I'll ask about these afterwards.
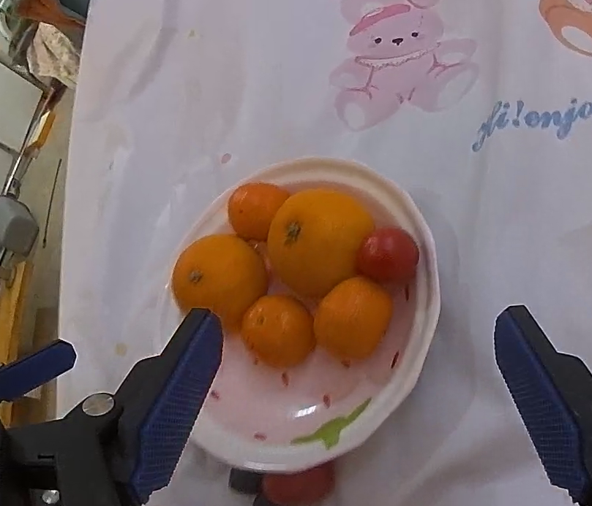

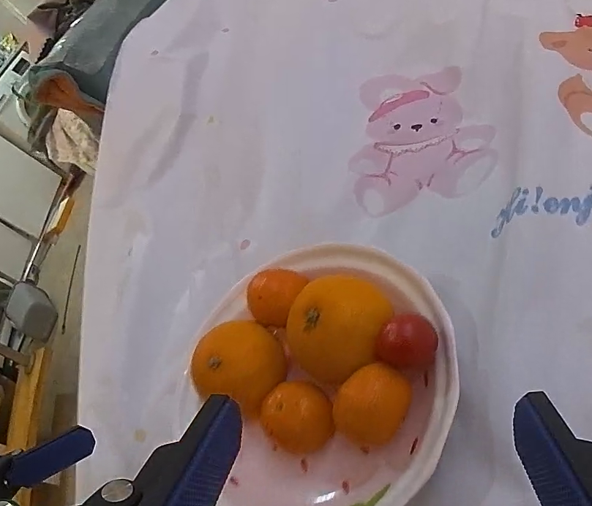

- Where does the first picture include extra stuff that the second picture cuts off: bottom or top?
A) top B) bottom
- B)
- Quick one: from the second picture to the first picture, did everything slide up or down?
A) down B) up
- B)
